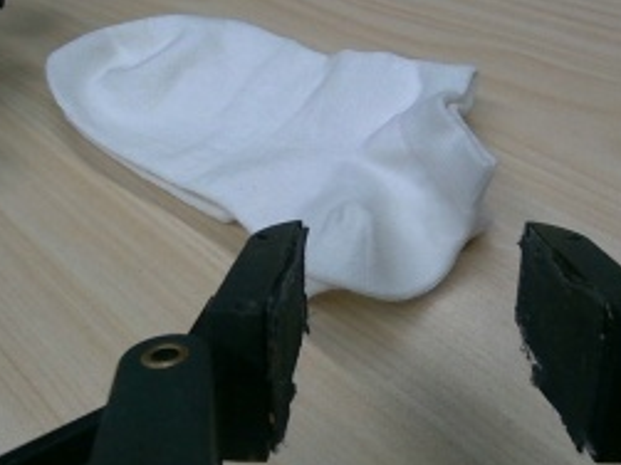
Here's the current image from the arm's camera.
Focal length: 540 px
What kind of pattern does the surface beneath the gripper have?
Light wood grain

Estimate the true distance between the spot at pixel (248, 268) and the sock at (300, 144). [cm] Reply in plain English.
The segment joining the spot at pixel (248, 268) and the sock at (300, 144) has a length of 10 centimeters.

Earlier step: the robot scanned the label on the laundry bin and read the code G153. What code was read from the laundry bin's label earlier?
G153

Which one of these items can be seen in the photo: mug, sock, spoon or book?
Sock

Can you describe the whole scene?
White ankle-length sockwear lies flat on a pale surface with a wood-grain look. Two dark gripper fingers with worn, ragged inner edges reach into view from the bottom, and they are open.

Please report the distance between the lens and the sock at (300, 144). [cm] Reply in plain English.
The depth of the sock at (300, 144) is 18 centimeters.

